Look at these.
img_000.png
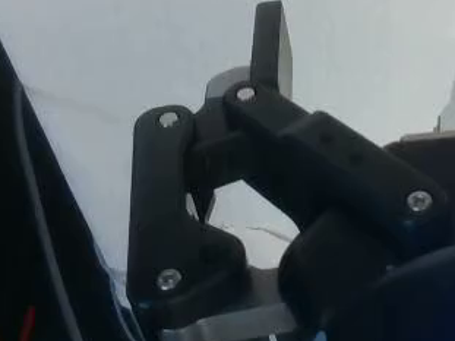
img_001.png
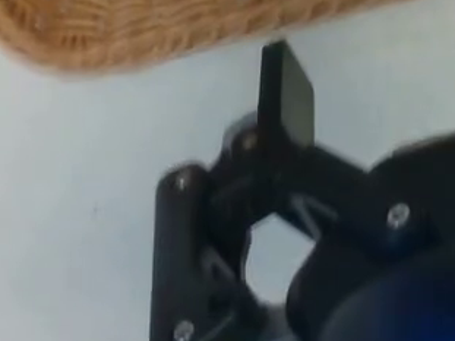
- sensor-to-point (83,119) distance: 18 inches.
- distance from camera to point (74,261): 20 inches.
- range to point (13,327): 22 inches.
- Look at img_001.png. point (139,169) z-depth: 18 inches.
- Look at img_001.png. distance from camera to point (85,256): 20 inches.
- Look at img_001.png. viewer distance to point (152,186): 18 inches.
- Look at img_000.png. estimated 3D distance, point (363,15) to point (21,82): 11 inches.
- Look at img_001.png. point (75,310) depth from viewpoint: 21 inches.
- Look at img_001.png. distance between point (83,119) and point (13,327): 7 inches.
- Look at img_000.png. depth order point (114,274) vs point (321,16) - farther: Point (114,274).
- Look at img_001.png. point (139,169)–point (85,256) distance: 3 inches.
